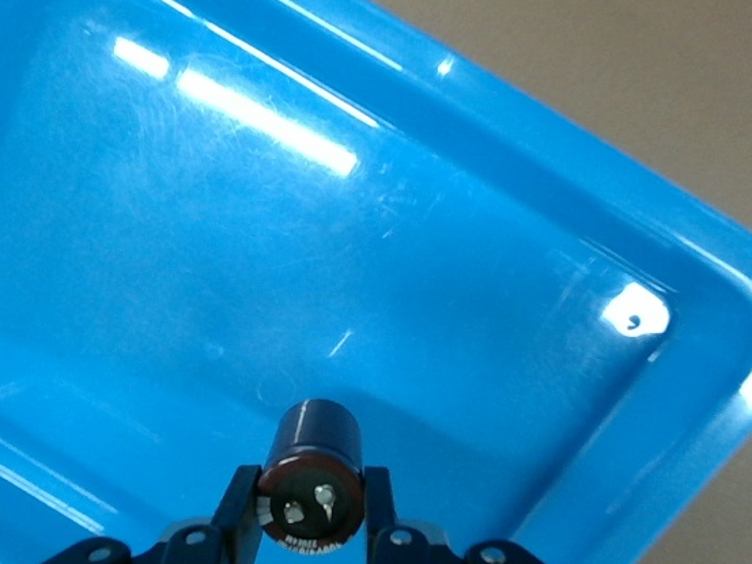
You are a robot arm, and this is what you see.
Edge to edge, how wide is the capacitor? In millimetres, please. Leave out the unit. -> 29
Need depth of the capacitor from the camera. In millimetres, please. Leave out the unit. -> 149
